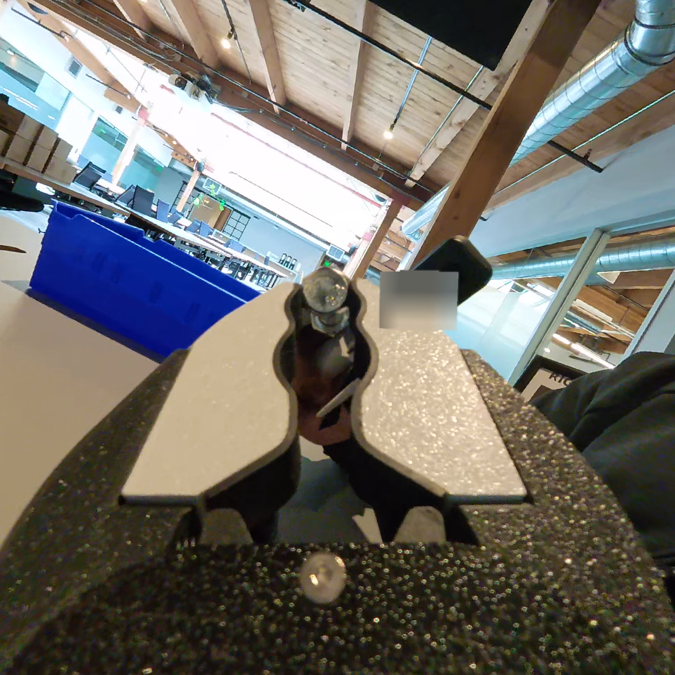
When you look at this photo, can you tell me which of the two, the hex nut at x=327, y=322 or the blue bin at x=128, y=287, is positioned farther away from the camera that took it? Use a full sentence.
Between the blue bin at x=128, y=287 and the hex nut at x=327, y=322, the one that lies farther from the camera is the blue bin.
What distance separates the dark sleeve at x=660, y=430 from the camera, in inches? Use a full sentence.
The z-distance from the camera to the dark sleeve at x=660, y=430 is 13.8 in.
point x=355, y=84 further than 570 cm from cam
no
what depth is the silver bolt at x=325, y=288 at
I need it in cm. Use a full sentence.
Seen from the camera, the silver bolt at x=325, y=288 lies at a depth of 13.1 cm.
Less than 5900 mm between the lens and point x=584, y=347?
yes
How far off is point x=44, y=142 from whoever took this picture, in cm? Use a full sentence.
Point x=44, y=142 sits 224.3 cm from the camera.
